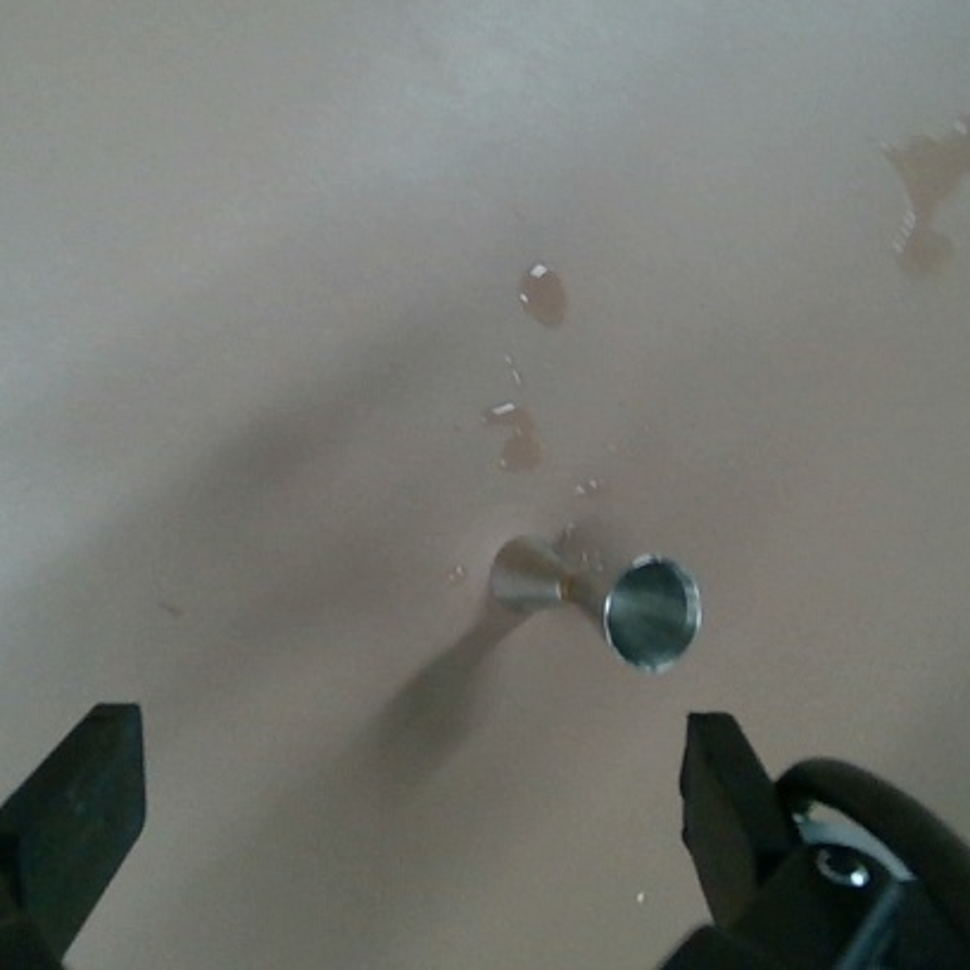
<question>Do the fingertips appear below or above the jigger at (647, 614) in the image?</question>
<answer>Below.</answer>
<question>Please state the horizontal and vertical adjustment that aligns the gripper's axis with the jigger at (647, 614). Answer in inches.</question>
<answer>3.4 in right, 1.8 in down.</answer>
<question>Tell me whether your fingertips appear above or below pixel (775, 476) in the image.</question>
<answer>Below.</answer>
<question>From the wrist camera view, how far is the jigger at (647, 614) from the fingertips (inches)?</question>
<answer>Approx. 9.8 in.</answer>
